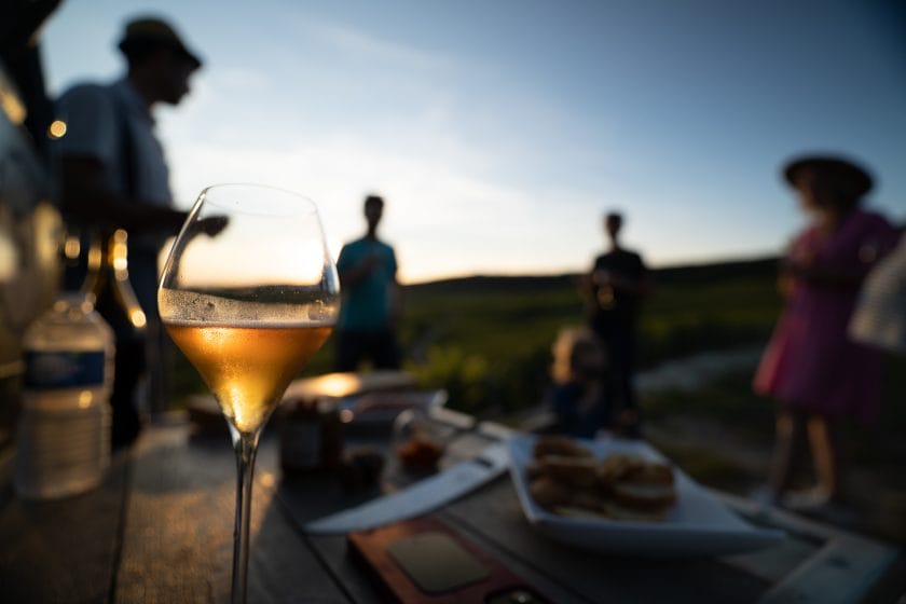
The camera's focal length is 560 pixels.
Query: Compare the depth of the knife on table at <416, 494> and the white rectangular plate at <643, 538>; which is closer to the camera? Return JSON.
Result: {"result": "white rectangular plate"}
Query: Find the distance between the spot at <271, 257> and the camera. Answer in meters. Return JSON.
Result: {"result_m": 0.438}
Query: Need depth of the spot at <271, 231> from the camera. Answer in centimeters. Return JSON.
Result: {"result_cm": 43.8}
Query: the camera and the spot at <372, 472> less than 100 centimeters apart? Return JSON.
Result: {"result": true}
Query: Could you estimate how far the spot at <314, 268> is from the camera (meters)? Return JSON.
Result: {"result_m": 0.440}
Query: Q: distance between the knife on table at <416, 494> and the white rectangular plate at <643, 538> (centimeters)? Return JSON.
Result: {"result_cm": 25.4}
